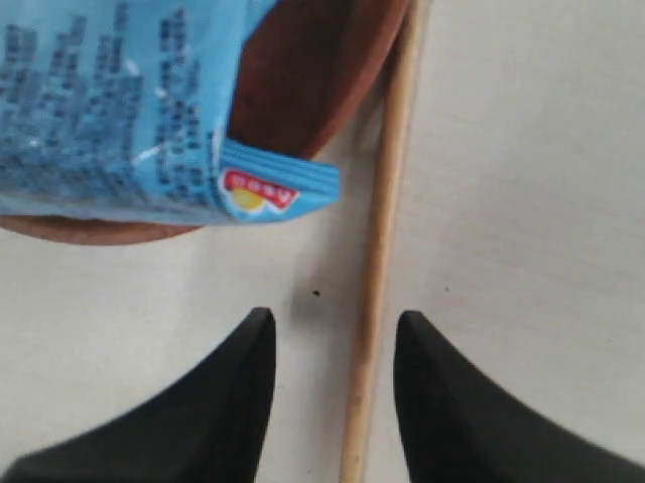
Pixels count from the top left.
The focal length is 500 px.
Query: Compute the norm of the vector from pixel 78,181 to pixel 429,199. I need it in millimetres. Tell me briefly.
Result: Just about 81mm.
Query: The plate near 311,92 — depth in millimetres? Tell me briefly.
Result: About 116mm from the camera.
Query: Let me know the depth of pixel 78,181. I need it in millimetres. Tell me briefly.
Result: About 78mm from the camera.
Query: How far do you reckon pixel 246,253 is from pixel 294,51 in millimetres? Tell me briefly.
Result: It's about 53mm.
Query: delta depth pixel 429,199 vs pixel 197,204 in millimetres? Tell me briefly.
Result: Something like 50mm.
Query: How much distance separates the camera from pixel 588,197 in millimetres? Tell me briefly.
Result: Around 121mm.
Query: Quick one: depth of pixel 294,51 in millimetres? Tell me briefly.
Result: Approximately 116mm.
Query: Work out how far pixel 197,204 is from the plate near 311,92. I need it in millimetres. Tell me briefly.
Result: 51mm
